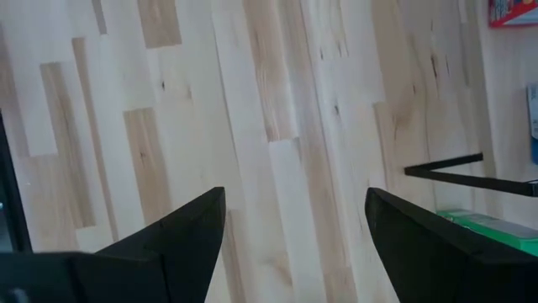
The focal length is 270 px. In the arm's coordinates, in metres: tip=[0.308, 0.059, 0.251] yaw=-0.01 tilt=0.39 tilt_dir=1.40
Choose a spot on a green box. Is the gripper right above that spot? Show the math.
Green box: pixel (496, 226)
Spot straight below the gripper: (266, 173)
Offset right in the picture ≈ 0.269 m
Offset up in the picture ≈ -0.061 m
Picture right, in the arm's axes = (cos(yaw), sin(yaw)) = (cos(-0.01), sin(-0.01)) = (1.000, -0.010)
Picture up, in the arm's axes = (-sin(yaw), cos(yaw)) = (0.010, 1.000)
Move = offset right × picture right + offset up × picture up = 0.269 × (1.000, -0.010) + (-0.061) × (0.010, 1.000) = (0.268, -0.064) m
Target = tip + move = (0.308, 0.059) + (0.268, -0.064) = (0.576, -0.005) m
Distance to move = √(0.268² + (-0.064)²) = 0.276 m
Lined up (within 0.02 m)? 0.276 ≥ 0.02, so no
